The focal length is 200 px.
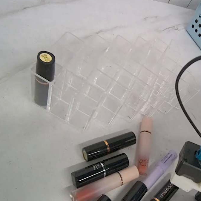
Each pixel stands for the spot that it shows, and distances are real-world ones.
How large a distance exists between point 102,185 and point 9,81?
0.183 metres

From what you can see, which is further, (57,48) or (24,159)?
(57,48)

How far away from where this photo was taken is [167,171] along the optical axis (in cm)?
30.3

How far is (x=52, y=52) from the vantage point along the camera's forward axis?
357 millimetres

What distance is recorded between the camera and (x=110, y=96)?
1.135 ft

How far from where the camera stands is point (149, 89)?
37.9 centimetres

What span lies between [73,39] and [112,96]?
118 millimetres

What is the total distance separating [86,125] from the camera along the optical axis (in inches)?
12.09

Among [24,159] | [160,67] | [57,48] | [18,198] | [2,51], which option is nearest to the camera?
[18,198]

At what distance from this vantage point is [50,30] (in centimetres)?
37.9

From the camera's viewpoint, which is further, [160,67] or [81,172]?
[160,67]

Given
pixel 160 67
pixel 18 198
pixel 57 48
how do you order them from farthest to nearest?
1. pixel 160 67
2. pixel 57 48
3. pixel 18 198

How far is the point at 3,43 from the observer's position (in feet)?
1.113

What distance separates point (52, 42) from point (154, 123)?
0.210 meters

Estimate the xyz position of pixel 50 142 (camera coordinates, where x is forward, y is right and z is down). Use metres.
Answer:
(0.282, -0.062, 0.053)

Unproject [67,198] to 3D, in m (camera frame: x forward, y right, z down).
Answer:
(0.252, -0.038, 0.113)

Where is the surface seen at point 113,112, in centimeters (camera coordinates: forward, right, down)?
(33.2, 2.4, 1.9)

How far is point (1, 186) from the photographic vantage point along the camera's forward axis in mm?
244

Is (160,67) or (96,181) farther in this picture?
(160,67)

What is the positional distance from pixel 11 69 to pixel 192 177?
276 mm

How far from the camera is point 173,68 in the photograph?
1.417 feet

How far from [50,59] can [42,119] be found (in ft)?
0.273

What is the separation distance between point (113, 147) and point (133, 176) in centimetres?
4.8
